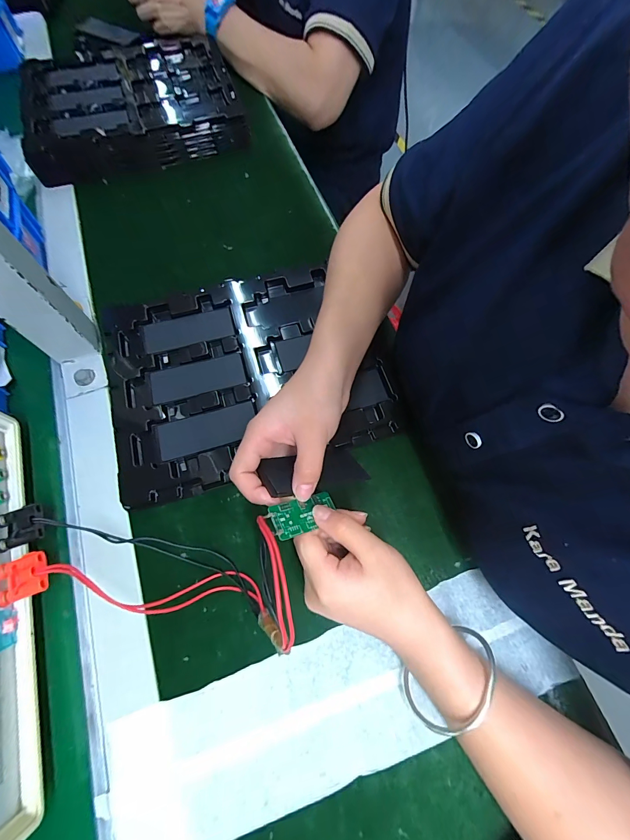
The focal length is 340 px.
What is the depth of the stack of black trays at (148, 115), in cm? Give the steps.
Endpoints: (20, 105), (242, 106)
Real size ≈ 31.2 cm
Size in pixels = √((242 - 20)² + (106 - 105)²) = 222 px
Depth = focal length · real size / size in pixels = 340 · 31.2 / 222 = 47.8 cm
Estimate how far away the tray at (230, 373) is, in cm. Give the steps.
Endpoints: (112, 412), (387, 346)
Real size ≈ 28.3 cm
Size in pixels = √((387 - 112)² + (412 - 346)²) = 283 px
Depth = focal length · real size / size in pixels = 340 · 28.3 / 283 = 34.0 cm
